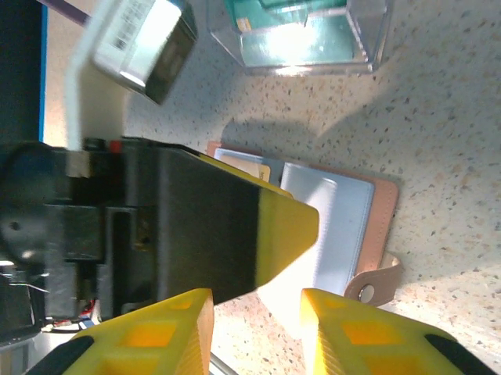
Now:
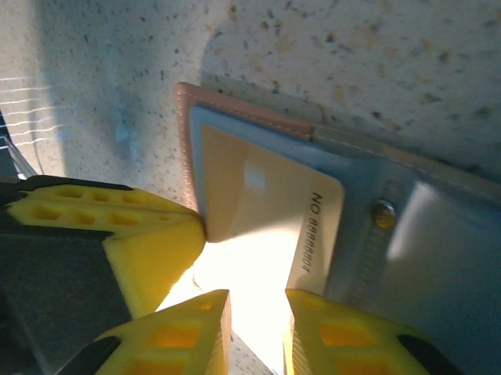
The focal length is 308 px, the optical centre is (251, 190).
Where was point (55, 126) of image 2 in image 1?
hidden
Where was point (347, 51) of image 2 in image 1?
[267, 130]
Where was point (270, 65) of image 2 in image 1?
[244, 136]
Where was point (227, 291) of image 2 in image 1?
on the gripper
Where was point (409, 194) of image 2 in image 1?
[283, 165]
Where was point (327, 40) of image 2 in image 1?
[262, 127]
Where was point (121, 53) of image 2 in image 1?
[177, 135]
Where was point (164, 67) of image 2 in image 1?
[200, 140]
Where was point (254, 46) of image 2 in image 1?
[239, 130]
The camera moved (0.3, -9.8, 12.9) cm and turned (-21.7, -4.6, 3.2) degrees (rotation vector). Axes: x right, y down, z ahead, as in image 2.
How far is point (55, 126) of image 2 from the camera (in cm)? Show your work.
Same point in image 1: hidden, so can't triangulate
Estimated depth ≈ 26.6 cm
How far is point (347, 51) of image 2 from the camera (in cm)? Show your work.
Same point in image 1: (267, 130)
Lens distortion: small
Without the rotation = (267, 130) rotated by (21.7, 4.6, -3.2) degrees = (289, -11)
Disparity in y = -11 − 51 = -62 px
Pixels from centre = -11 − 190 = -201 px
Depth = (focal length × move down − pixels from centre × move ahead) ÷ disparity = (308 × (-9.8) − (-201) × 12.9) ÷ (-62) = (-3018.4 − (-2592.9)) ÷ (-62) = -425.5 ÷ (-62) = 6.9 cm
